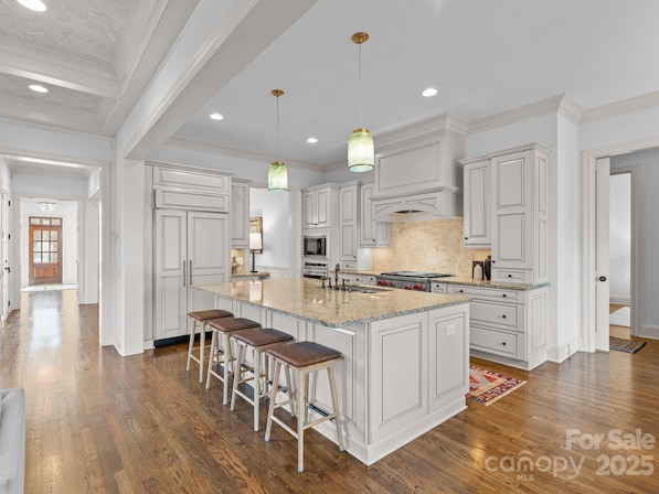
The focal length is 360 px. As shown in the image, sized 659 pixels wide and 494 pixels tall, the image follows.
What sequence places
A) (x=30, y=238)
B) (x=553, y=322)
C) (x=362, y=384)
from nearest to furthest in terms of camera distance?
(x=362, y=384) < (x=553, y=322) < (x=30, y=238)

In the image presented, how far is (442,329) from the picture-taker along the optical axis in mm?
2667

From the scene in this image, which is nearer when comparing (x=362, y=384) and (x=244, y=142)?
(x=362, y=384)

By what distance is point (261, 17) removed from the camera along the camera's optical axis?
5.50 feet

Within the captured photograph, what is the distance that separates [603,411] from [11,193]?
9630mm

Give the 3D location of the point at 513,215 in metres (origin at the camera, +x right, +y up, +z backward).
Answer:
(2.02, 0.34, -3.96)

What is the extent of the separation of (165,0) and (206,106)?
1985 mm

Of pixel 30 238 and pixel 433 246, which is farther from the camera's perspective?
pixel 30 238

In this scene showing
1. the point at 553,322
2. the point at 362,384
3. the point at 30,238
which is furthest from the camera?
the point at 30,238

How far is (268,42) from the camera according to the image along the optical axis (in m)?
1.92

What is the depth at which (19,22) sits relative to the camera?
105 inches

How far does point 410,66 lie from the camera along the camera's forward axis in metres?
3.22

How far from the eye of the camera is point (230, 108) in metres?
4.18

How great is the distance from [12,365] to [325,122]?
4.54 metres

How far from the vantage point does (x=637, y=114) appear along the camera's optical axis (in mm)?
3950

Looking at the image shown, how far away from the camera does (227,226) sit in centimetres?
518

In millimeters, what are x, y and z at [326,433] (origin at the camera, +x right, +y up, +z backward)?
(-23, -1268, -2445)

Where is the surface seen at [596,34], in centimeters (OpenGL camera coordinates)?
(204, 162, -277)

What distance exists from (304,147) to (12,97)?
357cm

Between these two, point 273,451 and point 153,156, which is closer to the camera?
point 273,451

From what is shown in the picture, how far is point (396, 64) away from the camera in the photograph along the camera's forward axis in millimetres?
3184

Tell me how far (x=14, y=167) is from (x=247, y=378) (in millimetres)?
6845

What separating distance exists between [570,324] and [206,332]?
454cm
